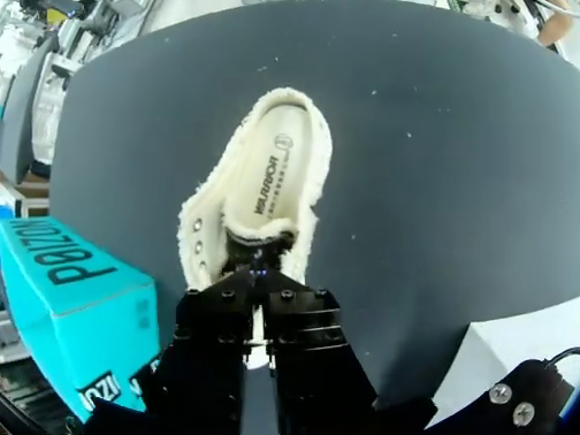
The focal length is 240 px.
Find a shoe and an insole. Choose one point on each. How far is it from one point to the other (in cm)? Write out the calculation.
Shoe: at (287, 159), depth ~ 19.4 cm
Insole: at (276, 136), depth ~ 19.8 cm
Difference in the image plane ~ 2.1 cm
Depth difference = 19.8 - 19.4 = 0.4 cm
Straight-line distance = sqrt(difference in the image plane**2 + depth difference**2) = sqrt(2.1**2 + 0.4**2) = 2.1 cm
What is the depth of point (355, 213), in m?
0.206
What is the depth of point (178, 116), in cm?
28.4
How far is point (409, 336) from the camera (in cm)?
17.4
